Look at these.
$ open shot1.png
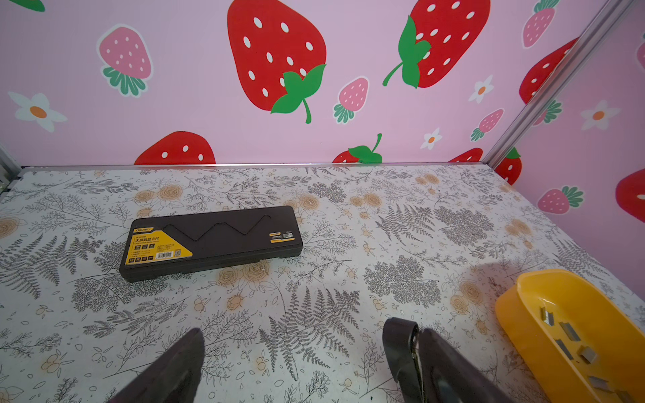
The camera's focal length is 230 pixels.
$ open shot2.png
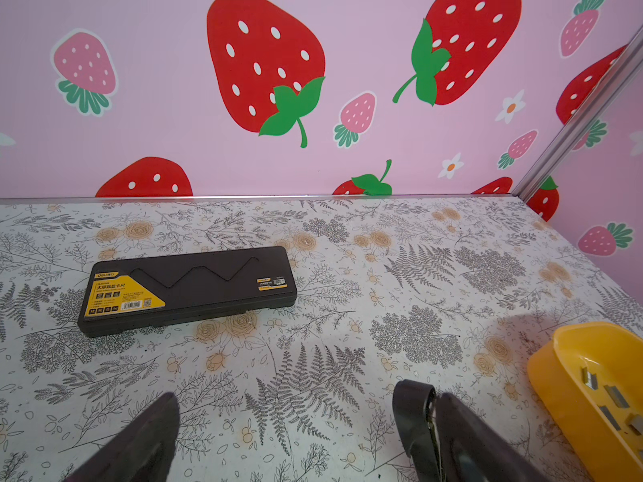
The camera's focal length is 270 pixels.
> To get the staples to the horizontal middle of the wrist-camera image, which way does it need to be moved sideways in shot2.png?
left
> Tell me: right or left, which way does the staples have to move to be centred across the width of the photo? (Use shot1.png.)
left
